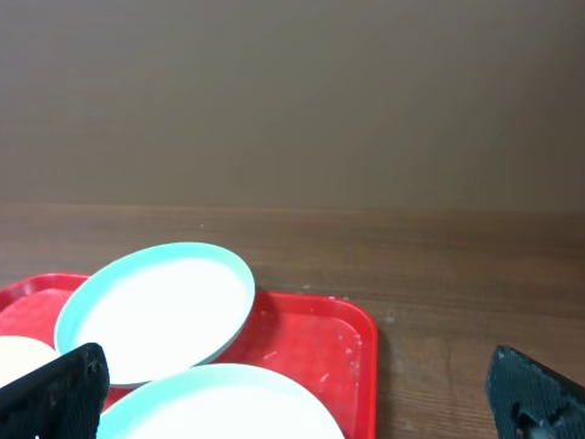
1. Estimate the distance from the camera to the tray at (326, 335). Give it in cm.
36.7 centimetres
2. Estimate the distance from the camera to the spot at (485, 240). Give it in cm.
51.9 centimetres
3. Estimate the distance from the camera to the spot at (411, 62). Give it in cm.
51.3 centimetres
4. Estimate the distance from the camera to the spot at (235, 298). Give it in cm.
40.6 centimetres
